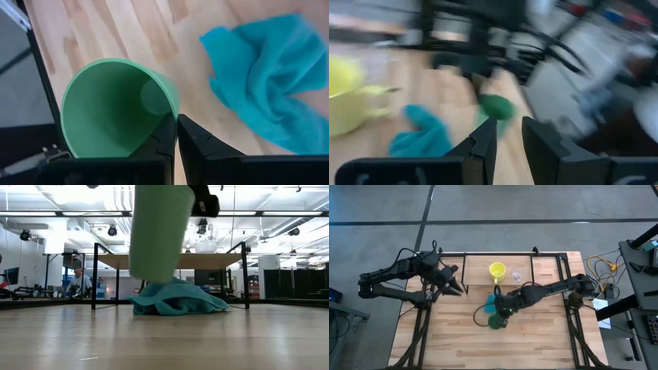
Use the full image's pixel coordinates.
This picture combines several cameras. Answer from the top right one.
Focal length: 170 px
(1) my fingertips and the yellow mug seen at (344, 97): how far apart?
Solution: about 222 millimeters
